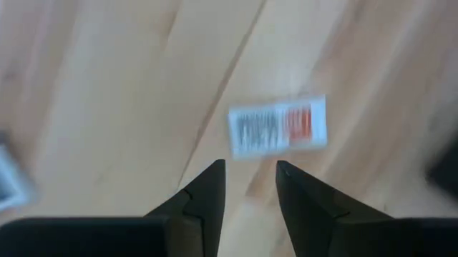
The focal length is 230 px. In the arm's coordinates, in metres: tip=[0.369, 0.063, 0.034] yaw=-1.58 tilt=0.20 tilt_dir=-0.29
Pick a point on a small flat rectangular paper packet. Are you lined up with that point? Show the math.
Small flat rectangular paper packet: at (278, 128)
Spot straight below the gripper: (242, 146)
Gap right in the picture ~ 0.023 m
Gap up in the picture ~ 0.011 m
Picture right, in the arm's axes = (cos(yaw), sin(yaw)) = (cos(-1.58), sin(-1.58)) = (-0.009, -1.000)
Picture up, in the arm's axes = (-sin(yaw), cos(yaw)) = (1.000, -0.009)
Move = gap right * picture right + gap up * picture up = 0.023 * (-0.009, -1.000) + 0.011 * (1.000, -0.009) = (0.011, -0.023) m
Goal = tip + move = (0.369, 0.063) + (0.011, -0.023) = (0.380, 0.040) m
Distance to move = sqrt(0.011**2 + (-0.023)**2) = 0.025 m
Lined up (within 0.02 m)? 0.025 >= 0.02, so no
